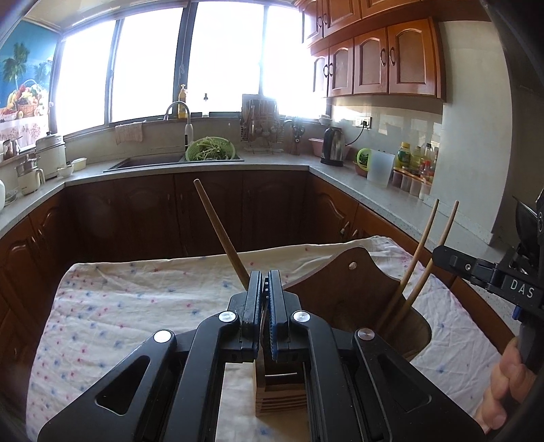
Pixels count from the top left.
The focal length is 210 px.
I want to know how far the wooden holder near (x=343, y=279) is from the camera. approximately 5.7 inches
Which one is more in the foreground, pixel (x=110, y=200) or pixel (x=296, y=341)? pixel (x=296, y=341)
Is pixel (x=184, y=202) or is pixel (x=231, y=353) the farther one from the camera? pixel (x=184, y=202)
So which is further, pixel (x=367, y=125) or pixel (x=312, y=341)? pixel (x=367, y=125)
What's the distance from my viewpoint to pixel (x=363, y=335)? approximately 2.5 inches
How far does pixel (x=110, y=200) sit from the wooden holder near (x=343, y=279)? approximately 45.9 inches
